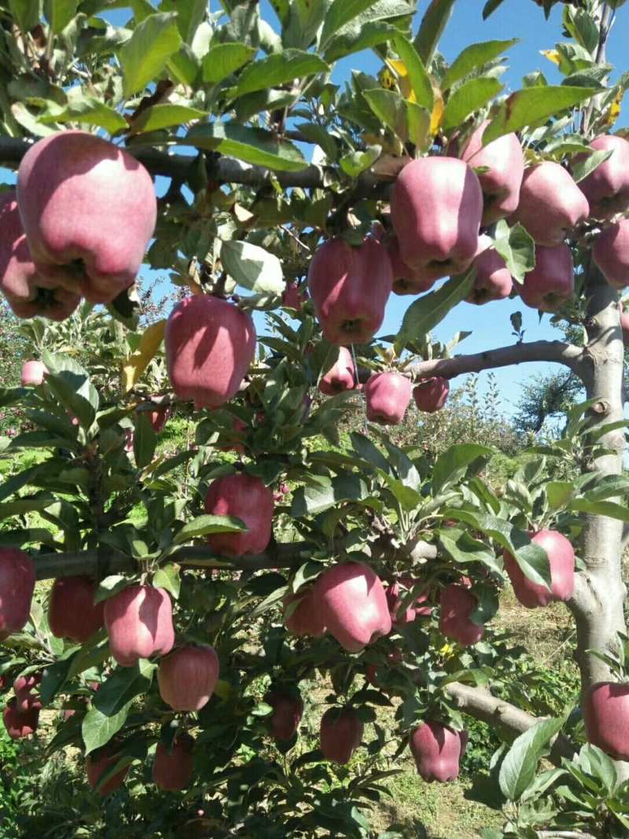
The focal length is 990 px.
Query: How wide do my fingers need to spread to hold the apple at (86, 213) in cm?
Result: 7.0 cm.
Query: Give the depth of the apple at (86, 213) relative to the camera. [cm]
Result: 51.3 cm.
